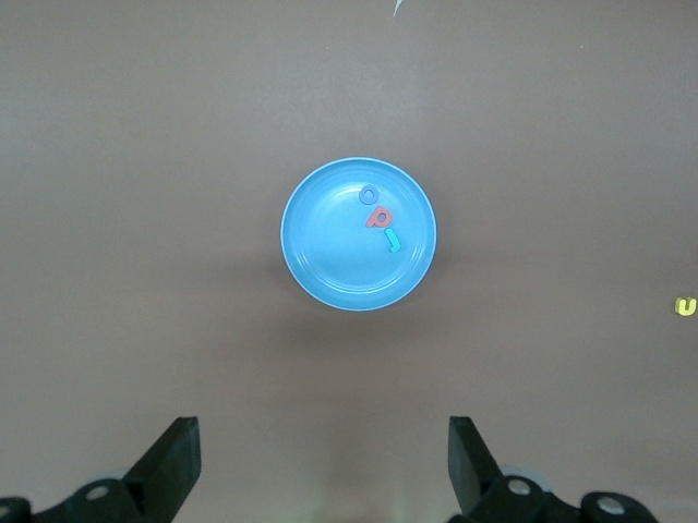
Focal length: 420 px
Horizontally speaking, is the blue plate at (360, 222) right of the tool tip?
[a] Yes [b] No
[a]
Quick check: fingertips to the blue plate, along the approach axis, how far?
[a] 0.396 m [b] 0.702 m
[a]
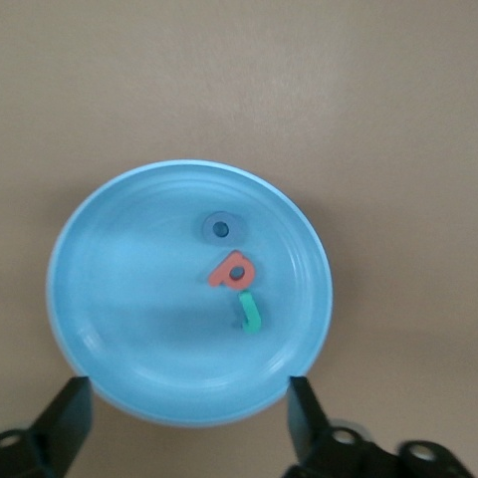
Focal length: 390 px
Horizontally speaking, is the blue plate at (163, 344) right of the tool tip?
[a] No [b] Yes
[a]
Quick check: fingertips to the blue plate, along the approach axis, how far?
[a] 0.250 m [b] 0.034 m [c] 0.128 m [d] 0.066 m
[c]
